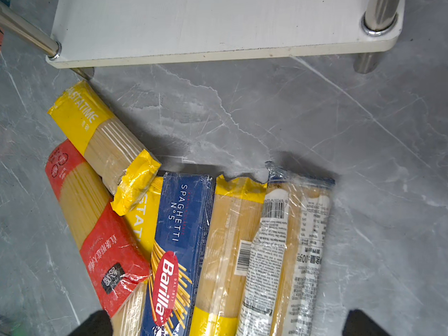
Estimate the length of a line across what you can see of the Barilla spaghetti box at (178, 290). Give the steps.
Actual span ~ 6.5 cm
Edges: (147, 285), (196, 293)
Apparent span = sqrt((196 - 147)**2 + (293 - 285)**2) = 50 px
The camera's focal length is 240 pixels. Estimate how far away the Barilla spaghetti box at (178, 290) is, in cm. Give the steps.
Distance from the camera = focal length * actual span / apparent span = 240 * 6.5 / 50 = 31.2 cm
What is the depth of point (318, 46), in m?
0.25
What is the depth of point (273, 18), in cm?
26.6
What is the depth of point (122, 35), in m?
0.34
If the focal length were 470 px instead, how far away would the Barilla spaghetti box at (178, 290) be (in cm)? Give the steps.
Distance from the camera = focal length * actual span / apparent span = 470 * 6.5 / 50 = 61.1 cm
